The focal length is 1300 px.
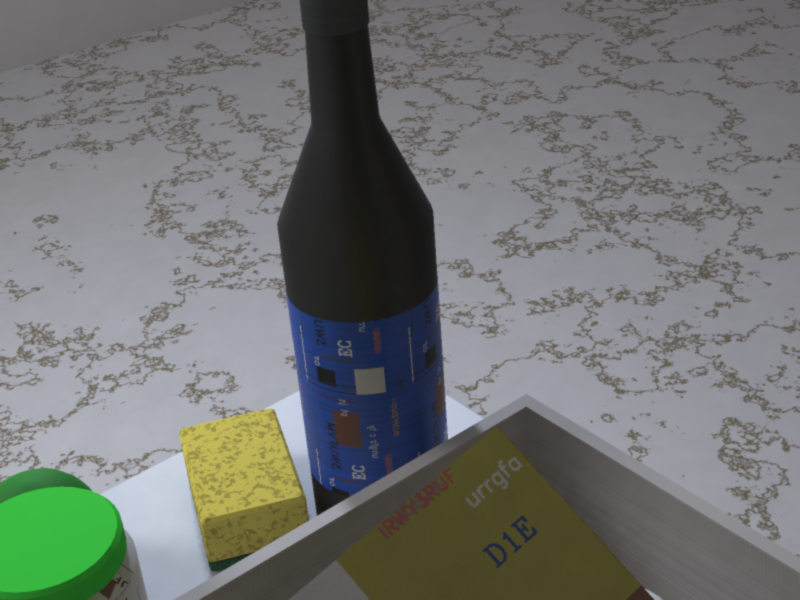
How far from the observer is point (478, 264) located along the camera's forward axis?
232.8cm

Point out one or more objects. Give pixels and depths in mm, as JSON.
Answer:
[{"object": "sponge", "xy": [242, 485], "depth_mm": 698}]

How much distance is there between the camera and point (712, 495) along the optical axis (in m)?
1.76

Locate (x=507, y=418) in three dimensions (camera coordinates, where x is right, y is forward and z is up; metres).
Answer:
(0.055, 0.670, -0.061)

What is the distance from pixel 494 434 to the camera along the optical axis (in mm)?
482

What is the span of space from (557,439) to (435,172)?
2.01 metres

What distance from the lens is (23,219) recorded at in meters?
2.60

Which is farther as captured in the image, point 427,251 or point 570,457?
point 570,457

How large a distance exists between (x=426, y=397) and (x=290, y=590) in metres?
0.12

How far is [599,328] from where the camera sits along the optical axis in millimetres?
2127

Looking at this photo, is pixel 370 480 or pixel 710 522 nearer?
pixel 710 522

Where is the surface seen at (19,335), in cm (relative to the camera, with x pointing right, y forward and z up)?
(-65.3, 223.3, -6.1)

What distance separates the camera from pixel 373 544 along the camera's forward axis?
18.04 inches

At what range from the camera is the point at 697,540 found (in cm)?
60.8

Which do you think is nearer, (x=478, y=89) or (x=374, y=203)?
(x=374, y=203)

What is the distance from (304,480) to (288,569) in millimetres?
152

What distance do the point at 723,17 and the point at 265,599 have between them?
115.79 inches

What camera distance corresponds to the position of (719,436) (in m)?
1.87
